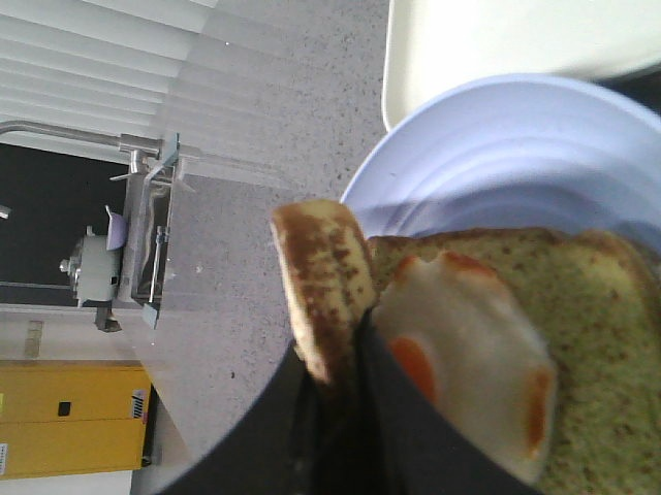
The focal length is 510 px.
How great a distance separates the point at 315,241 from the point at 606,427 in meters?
0.084

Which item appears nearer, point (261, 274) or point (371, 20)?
point (371, 20)

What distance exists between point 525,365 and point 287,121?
0.309 meters

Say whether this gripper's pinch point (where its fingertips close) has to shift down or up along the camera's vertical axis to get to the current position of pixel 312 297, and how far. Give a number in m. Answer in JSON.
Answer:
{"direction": "up", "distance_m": 0.020}

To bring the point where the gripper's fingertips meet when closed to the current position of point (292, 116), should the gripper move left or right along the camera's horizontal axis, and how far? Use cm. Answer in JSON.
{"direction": "left", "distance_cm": 3.0}

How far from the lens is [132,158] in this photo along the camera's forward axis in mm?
1163

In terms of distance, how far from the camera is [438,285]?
16.5 centimetres

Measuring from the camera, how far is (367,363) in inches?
3.72

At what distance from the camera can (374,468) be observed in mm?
66

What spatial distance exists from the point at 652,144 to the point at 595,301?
0.039 metres

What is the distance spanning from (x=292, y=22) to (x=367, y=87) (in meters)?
0.165

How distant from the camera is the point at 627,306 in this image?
0.121 m

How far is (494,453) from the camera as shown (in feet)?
0.451

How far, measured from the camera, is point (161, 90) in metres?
1.181

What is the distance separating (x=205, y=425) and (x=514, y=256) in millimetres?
446

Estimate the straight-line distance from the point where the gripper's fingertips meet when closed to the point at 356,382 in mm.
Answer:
25

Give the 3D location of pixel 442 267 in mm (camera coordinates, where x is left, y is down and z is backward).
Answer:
(-37, 10, -165)

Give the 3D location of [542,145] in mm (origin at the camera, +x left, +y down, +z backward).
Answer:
(-69, -29, -163)

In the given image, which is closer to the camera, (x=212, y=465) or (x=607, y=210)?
(x=212, y=465)

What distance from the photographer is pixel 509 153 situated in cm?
17.8

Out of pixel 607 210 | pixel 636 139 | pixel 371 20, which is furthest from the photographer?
pixel 371 20

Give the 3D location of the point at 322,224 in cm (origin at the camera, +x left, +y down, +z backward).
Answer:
(0.1, -0.2, -10.6)

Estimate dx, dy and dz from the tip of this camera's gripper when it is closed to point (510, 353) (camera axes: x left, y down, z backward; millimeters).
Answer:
(-47, 0, -22)

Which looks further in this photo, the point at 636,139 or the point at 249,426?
the point at 636,139

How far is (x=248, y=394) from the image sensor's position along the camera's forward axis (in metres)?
0.407

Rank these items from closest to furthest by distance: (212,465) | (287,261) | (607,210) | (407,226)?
(212,465)
(287,261)
(607,210)
(407,226)
